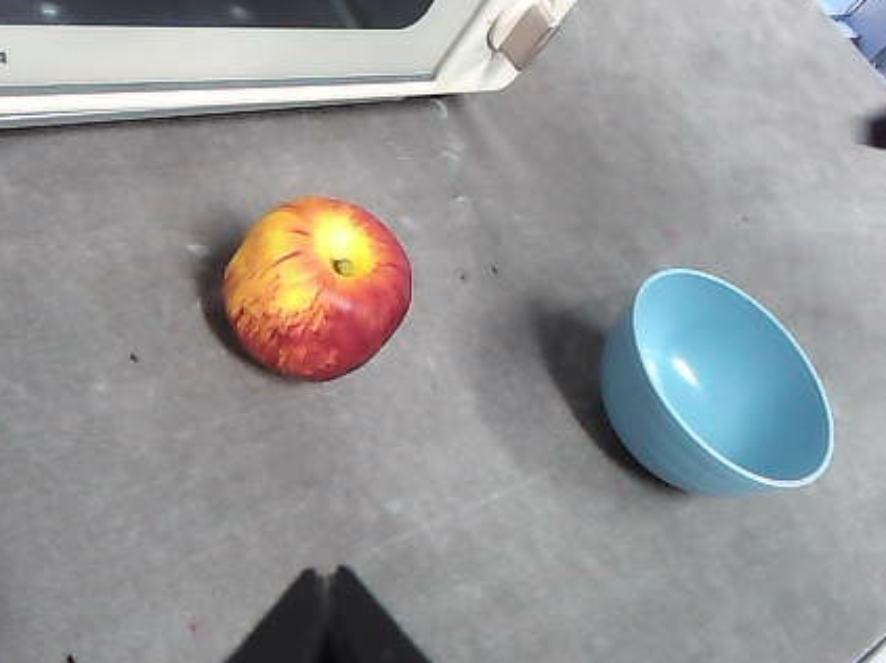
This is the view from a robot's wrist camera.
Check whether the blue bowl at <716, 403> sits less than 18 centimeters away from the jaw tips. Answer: no
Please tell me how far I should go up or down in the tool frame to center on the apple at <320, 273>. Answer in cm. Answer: down 2.6 centimeters
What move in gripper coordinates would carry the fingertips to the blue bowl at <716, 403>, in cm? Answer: right 20.8 centimeters, then down 13.0 centimeters, then forward 37.1 centimeters
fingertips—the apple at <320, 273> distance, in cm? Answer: 25.7 centimeters
